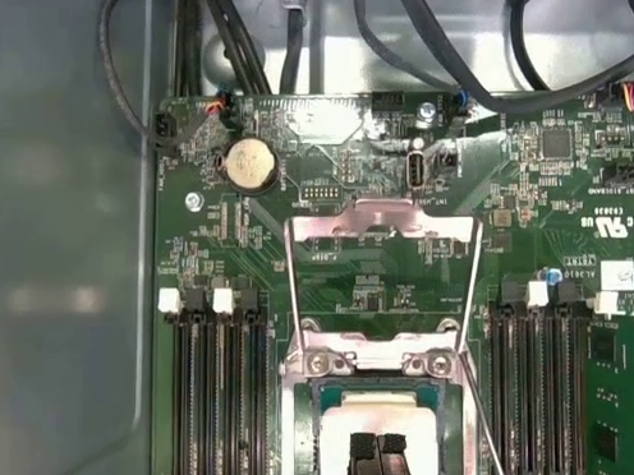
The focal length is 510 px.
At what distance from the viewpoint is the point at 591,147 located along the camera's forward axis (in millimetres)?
197

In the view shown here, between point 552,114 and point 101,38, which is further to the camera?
point 552,114

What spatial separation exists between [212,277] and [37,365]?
7.7 cm

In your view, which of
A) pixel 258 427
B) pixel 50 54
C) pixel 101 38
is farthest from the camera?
pixel 258 427

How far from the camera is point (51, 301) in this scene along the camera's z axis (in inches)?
5.77

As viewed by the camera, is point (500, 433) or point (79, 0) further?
point (500, 433)

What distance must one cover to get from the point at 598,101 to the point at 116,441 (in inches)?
8.87

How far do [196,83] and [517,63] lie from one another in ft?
0.460

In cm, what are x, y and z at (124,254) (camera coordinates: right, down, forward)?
(-7.1, 0.7, 19.1)

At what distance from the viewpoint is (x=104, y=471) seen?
17.3 cm

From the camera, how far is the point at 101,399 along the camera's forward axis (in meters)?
0.172

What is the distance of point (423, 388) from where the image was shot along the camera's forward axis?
0.188 meters

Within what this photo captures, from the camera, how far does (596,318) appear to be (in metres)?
0.175

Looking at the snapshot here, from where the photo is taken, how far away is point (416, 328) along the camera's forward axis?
19.6 centimetres

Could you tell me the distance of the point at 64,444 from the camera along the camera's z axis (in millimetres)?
151

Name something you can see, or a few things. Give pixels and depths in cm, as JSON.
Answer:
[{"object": "green circuit board", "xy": [555, 240], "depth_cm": 19.5}, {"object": "cpu cover", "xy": [381, 215], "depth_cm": 20.0}]

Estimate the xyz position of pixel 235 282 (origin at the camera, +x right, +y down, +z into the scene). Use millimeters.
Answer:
(-32, 18, 205)

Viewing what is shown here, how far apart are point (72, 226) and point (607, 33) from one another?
0.224 meters
